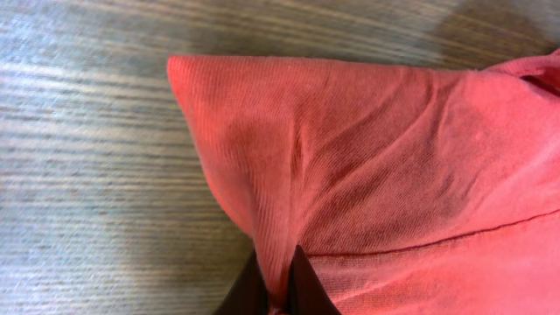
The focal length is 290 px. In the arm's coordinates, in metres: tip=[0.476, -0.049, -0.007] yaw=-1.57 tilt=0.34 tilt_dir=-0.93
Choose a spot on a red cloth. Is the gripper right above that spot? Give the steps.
Red cloth: at (381, 164)
Where the gripper would land: (275, 254)
Error right in the picture ~ 0.036 m
Error up in the picture ~ 0.031 m
Picture right, in the arm's axes = (cos(yaw), sin(yaw)) = (cos(-1.57), sin(-1.57)) = (0.001, -1.000)
Picture up, in the arm's axes = (-sin(yaw), cos(yaw)) = (1.000, 0.001)
Move = error right * picture right + error up * picture up = 0.036 * (0.001, -1.000) + 0.031 * (1.000, 0.001) = (0.031, -0.036) m
Target = tip + move = (0.476, -0.049) + (0.031, -0.036) = (0.507, -0.085) m
Length of the move = sqrt(0.031**2 + (-0.036)**2) = 0.048 m
Lined up (within 0.02 m)? 0.048 >= 0.02, so no
